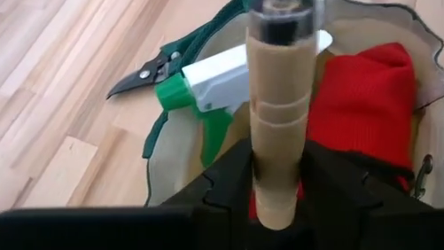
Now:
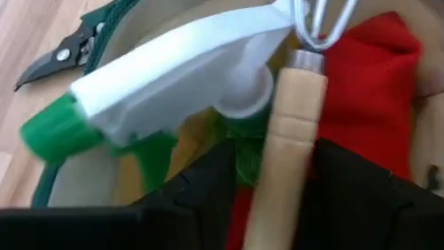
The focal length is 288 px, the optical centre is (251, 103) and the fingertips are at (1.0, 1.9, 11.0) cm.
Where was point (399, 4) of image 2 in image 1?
[402, 38]
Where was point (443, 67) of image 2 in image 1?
[433, 82]
